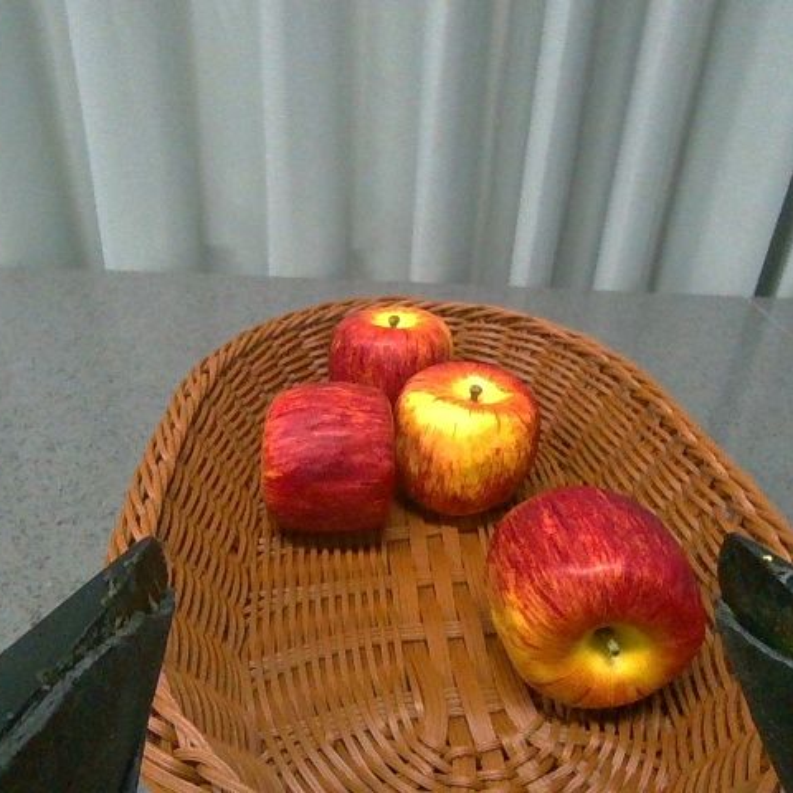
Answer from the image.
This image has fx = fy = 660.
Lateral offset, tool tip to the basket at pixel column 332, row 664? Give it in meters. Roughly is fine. left: 0.02
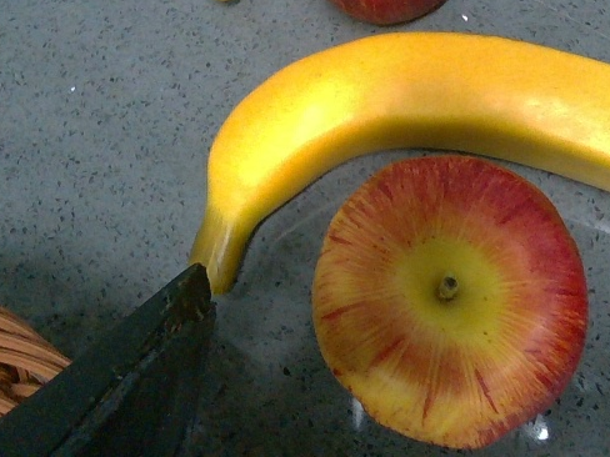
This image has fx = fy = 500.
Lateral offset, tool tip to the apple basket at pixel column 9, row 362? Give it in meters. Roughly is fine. left: 0.09
